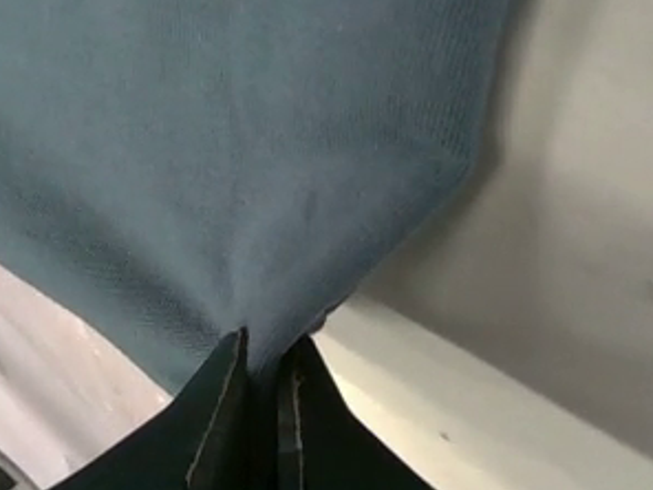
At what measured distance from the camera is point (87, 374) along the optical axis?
13.38 inches

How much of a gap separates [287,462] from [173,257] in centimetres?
8.7

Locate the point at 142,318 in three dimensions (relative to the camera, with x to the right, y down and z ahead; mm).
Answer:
(-38, 15, 179)

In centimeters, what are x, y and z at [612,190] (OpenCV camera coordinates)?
(3.4, -0.6, 10.5)

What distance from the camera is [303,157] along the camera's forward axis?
5.26 inches

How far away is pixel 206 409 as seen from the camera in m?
0.103

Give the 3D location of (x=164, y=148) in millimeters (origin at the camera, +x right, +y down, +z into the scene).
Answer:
(-30, -18, 161)

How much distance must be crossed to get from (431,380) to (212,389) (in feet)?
0.200

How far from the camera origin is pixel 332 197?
0.431 feet

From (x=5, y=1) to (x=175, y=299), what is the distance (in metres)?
0.069

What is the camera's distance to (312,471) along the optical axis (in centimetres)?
8.5

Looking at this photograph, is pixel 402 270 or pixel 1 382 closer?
pixel 402 270

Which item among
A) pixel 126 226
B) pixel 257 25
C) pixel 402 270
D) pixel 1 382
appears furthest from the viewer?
pixel 1 382

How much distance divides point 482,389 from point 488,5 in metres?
0.075

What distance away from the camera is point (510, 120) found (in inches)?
4.30

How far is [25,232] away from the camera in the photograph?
0.656 feet

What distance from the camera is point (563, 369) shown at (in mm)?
132

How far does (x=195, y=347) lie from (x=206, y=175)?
0.114 ft

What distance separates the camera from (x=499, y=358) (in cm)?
14.2

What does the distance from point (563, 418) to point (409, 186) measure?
0.048 metres

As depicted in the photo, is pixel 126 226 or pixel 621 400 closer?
pixel 621 400

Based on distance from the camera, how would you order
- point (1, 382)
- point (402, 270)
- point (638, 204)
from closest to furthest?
point (638, 204) < point (402, 270) < point (1, 382)

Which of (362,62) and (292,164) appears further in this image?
(292,164)
